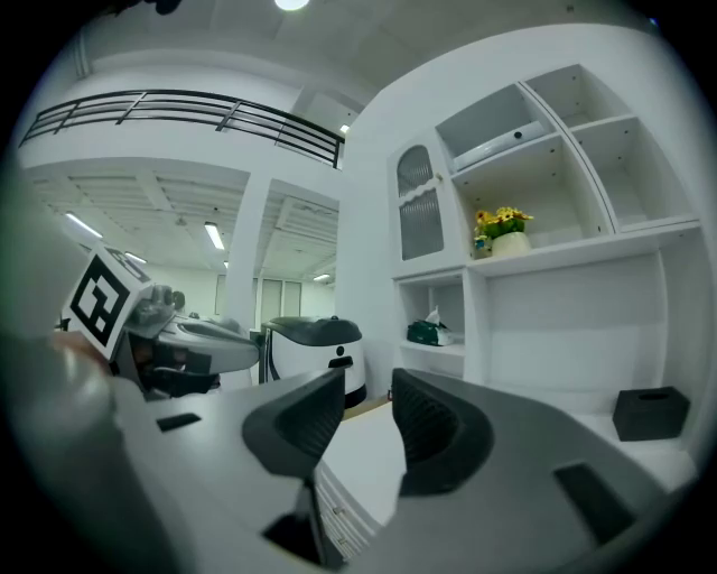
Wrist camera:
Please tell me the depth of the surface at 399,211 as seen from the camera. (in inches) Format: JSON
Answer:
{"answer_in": 26.6}
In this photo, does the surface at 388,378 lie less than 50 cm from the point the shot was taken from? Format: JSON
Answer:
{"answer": false}
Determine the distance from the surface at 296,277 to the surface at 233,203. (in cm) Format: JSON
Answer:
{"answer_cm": 341.7}
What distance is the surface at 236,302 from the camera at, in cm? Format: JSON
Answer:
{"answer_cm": 117.8}
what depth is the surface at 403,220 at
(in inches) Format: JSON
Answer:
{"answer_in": 25.8}
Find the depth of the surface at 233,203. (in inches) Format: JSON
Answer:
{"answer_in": 82.3}
